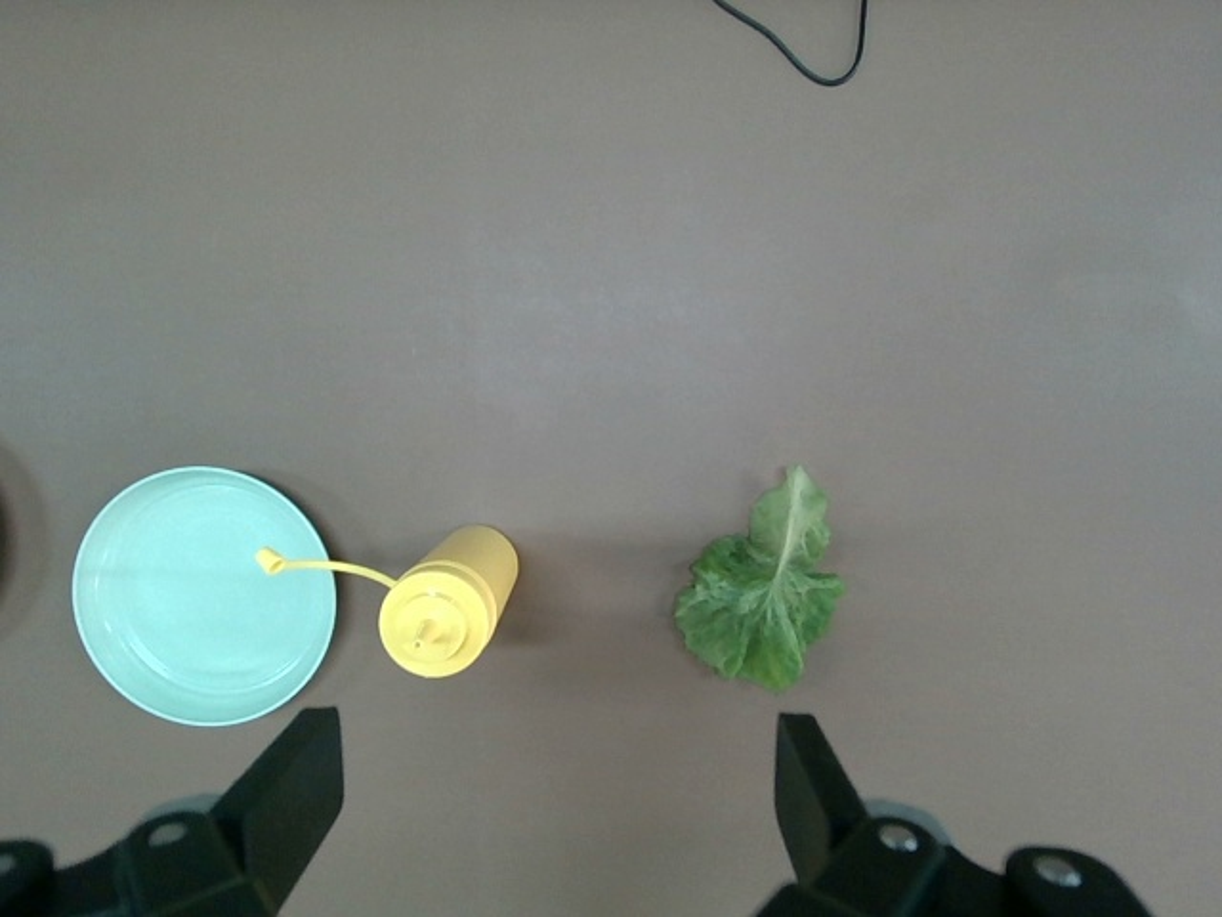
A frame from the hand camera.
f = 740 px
Q1. Is the mint-green plate near <201, 639> narrower than 500mm or not?
A1. yes

Q2. Left or right: which way does the mint-green plate near <201, 639> travel to reach the lettuce leaf near <753, 610> in this shot?
A2. right

Q3. So the gripper opens to 70mm. Is the lettuce leaf near <753, 610> too wide for it?
A3. yes

